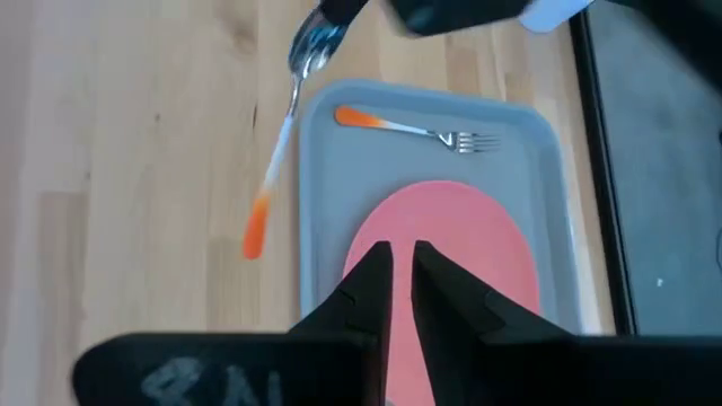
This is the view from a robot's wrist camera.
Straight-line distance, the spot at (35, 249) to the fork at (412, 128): 374 mm.
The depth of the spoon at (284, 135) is 376 mm.
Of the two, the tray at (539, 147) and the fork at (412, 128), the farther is the tray.
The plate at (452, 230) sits 421 mm from the camera.
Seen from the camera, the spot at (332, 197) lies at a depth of 383 mm.
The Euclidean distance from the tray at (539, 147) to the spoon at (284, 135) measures 346 mm.
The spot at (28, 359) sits 278 mm from the camera.
